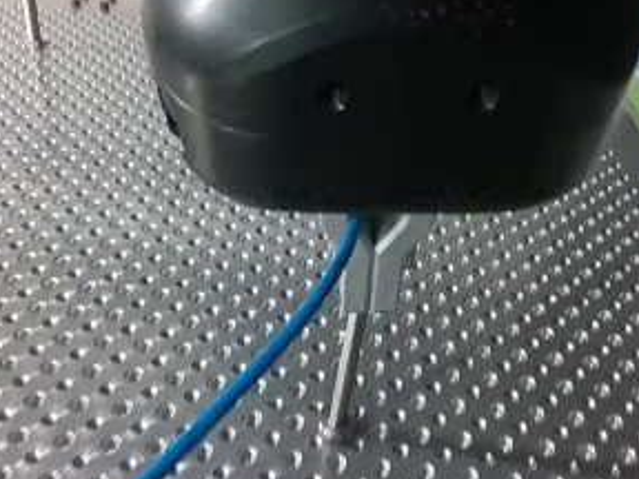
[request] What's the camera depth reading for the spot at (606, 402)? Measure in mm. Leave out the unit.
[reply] 347
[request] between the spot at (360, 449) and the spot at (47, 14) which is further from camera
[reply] spot at (47, 14)
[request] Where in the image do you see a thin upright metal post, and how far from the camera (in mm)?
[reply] (347, 373), 290 millimeters
